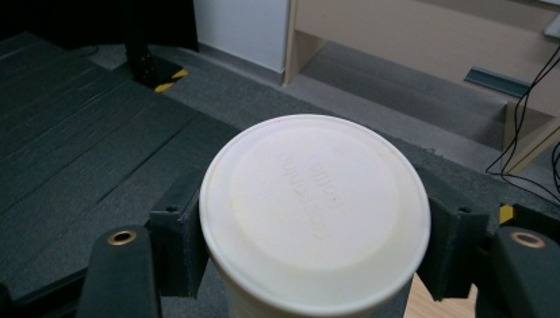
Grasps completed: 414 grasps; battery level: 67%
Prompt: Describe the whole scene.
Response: A dark gripper holds a round white container, seen from above. Behind it are a grey floor, a dark ridged surface on the left and pale wooden furniture on the right. Some black cables hang at the right edge.

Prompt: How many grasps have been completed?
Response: 414 grasps have been completed.

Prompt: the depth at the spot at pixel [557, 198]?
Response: 1.35 meters

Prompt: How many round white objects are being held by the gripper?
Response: Just one

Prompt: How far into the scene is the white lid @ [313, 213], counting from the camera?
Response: 0.08 meters

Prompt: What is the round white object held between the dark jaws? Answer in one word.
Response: Container

